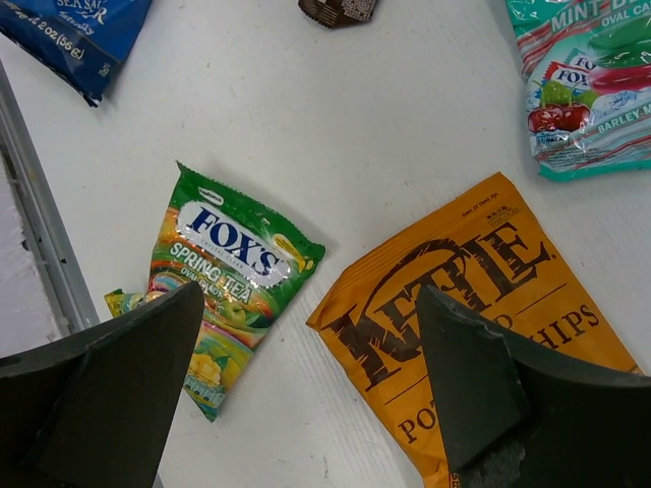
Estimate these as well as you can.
Please estimate the fingertips' distance from the orange bag at pixel [482, 248]. In inches, please. Format: JSON -> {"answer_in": 6.0}
How far away does the blue crisp bag at pixel [82, 38] sit from the point where this was shot? In inches, please. Format: JSON -> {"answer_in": 13.2}
how far is the blue crisp bag at pixel [82, 38] off the gripper centerline, left or right? In inches, please. Format: JSON Count right as positive. -> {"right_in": -8.0}
